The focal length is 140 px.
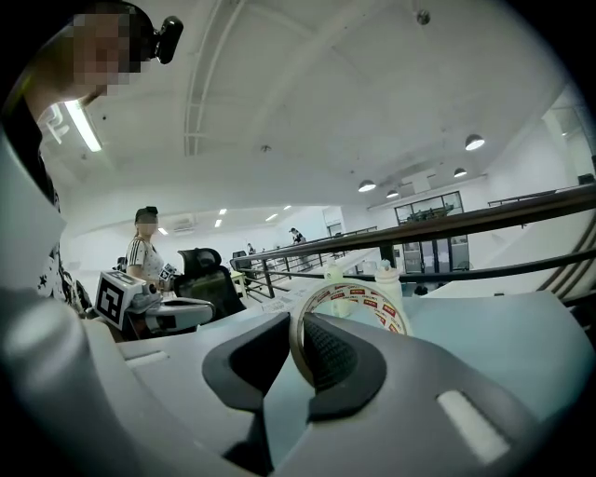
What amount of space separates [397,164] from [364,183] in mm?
2587

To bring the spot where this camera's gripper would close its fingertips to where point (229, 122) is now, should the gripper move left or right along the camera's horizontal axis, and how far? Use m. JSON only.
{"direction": "left", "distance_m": 1.267}

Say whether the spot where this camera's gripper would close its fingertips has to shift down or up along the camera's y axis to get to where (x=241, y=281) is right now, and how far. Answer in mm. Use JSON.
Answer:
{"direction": "down", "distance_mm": 622}

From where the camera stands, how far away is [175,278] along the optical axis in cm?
60.4

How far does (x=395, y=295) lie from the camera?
1.058ft

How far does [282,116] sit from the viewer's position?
2.251 metres

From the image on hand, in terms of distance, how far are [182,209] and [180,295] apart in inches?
105.93

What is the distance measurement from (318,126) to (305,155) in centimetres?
101.3

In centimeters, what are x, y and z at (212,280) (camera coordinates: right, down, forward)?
(-57.6, 26.8, 85.8)

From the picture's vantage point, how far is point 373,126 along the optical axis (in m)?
2.663

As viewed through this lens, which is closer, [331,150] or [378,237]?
[378,237]

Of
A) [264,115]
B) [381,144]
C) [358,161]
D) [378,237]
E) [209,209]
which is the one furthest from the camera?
[358,161]

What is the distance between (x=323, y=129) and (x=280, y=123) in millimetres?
1012

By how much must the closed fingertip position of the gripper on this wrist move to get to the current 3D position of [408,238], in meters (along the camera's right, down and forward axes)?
(0.466, -0.063, 0.397)

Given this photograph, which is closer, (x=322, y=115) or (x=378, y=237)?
(x=378, y=237)

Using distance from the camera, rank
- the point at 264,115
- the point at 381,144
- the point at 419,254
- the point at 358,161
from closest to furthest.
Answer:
the point at 264,115, the point at 381,144, the point at 358,161, the point at 419,254

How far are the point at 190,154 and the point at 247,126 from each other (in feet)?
4.315

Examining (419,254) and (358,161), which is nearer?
(358,161)

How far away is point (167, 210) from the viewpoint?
2.210 meters

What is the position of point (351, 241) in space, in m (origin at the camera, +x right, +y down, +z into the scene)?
(0.278, 0.002, 0.711)

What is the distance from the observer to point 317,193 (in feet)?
14.258

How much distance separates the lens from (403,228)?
0.504 m

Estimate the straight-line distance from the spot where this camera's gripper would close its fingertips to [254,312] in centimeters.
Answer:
67.3

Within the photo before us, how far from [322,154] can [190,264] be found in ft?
13.705

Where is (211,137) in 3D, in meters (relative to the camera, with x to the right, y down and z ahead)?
(-1.676, -2.024, 2.143)

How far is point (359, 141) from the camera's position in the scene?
320.3cm

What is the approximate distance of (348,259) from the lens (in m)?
4.792
